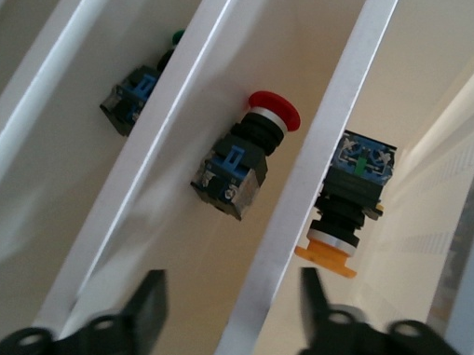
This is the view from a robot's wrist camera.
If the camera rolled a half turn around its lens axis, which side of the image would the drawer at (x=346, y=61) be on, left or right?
Left
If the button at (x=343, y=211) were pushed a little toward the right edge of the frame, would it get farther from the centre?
Yes
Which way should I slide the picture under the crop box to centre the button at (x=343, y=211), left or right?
Left
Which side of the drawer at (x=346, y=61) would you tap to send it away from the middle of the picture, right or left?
Left
